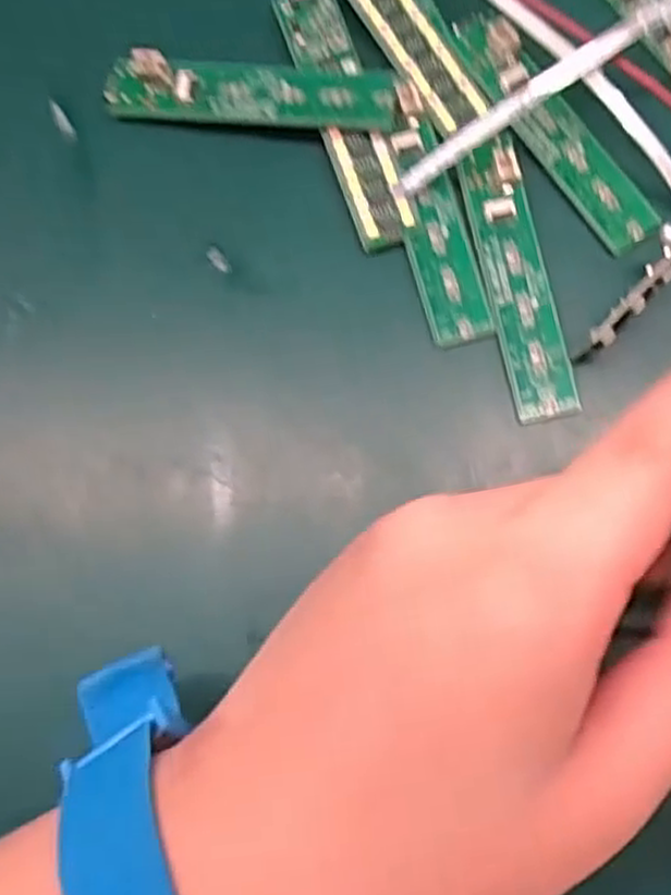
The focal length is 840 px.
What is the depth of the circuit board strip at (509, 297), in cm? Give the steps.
Edges: (483, 145), (551, 418)
True size ~ 7.8 cm
Size in the image = sqrt((551 - 483)**2 + (418 - 145)**2) = 281 px
Distance from the camera = focal length * true size / size in the image = 840 * 7.8 / 281 = 23.3 cm
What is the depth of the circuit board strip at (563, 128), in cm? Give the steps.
Edges: (463, 17), (640, 243)
True size ~ 8.3 cm
Size in the image = sqrt((640 - 463)**2 + (243 - 17)**2) = 287 px
Distance from the camera = focal length * true size / size in the image = 840 * 8.3 / 287 = 24.3 cm
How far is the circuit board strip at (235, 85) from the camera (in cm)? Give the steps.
Edges: (105, 81), (399, 100)
True size ~ 8.4 cm
Size in the image = sqrt((399 - 105)**2 + (100 - 81)**2) = 295 px
Distance from the camera = focal length * true size / size in the image = 840 * 8.4 / 295 = 23.9 cm
